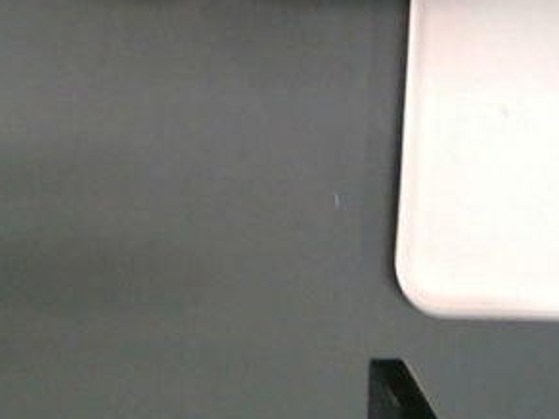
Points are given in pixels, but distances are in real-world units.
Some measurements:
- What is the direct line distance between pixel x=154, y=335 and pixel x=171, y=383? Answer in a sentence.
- It's about 0.036m.
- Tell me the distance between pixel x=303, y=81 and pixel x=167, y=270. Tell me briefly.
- ~0.156m
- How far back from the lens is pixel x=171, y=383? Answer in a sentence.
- Pixel x=171, y=383 sits about 0.519m away.
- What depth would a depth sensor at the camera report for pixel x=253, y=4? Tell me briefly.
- Somewhere near 0.466m.
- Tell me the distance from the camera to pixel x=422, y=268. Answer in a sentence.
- I'd say 0.517m.
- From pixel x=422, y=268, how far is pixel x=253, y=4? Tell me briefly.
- ~0.209m
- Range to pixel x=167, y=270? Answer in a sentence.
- The depth is 0.500m.
